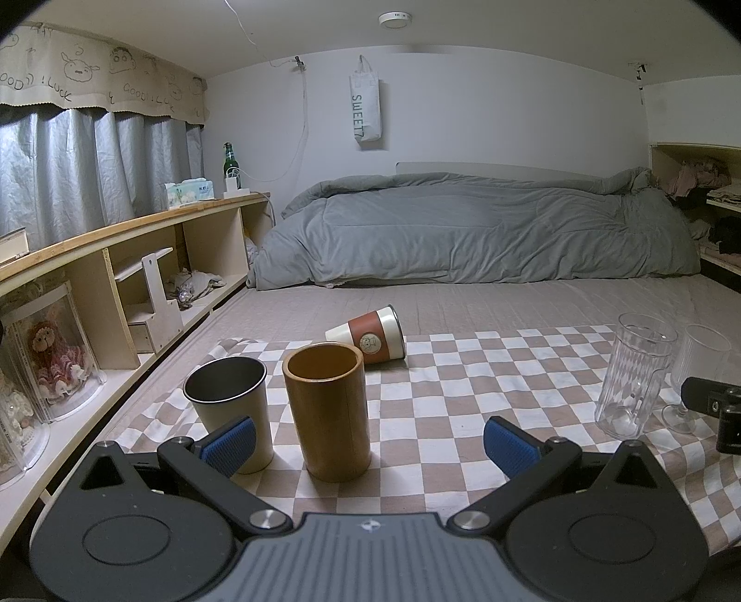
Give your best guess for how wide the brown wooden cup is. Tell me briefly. Around 2.6 inches across.
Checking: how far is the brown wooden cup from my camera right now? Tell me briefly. 10.8 inches from the camera.
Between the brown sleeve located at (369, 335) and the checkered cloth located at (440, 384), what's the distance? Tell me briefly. 4.6 inches
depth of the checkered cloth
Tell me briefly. Approximately 17.7 inches.
